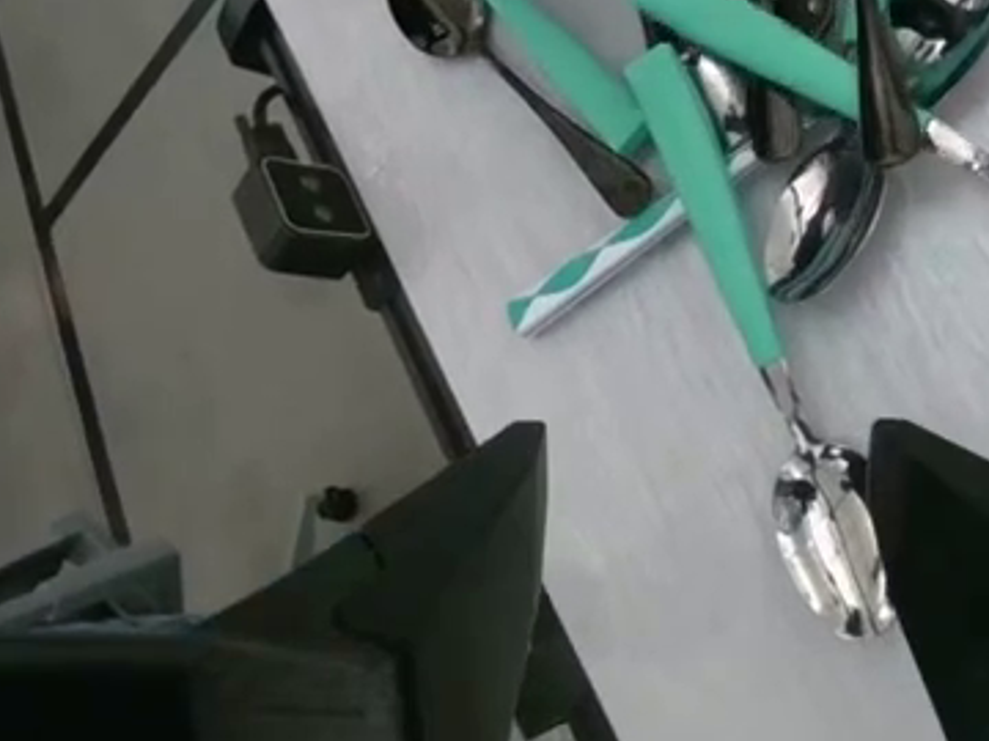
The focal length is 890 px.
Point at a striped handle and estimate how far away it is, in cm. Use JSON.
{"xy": [594, 267], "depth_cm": 32.2}
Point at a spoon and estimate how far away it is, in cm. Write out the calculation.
Location: (825, 539)
Endpoints: (677, 58), (863, 635)
Apparent size = √((863 − 677)² + (635 − 58)²) = 606 px
Real size ≈ 18.9 cm
Depth = focal length × real size / apparent size = 890 × 18.9 / 606 = 27.8 cm
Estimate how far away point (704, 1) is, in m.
0.291
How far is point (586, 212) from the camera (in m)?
0.339
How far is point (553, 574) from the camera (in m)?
0.334
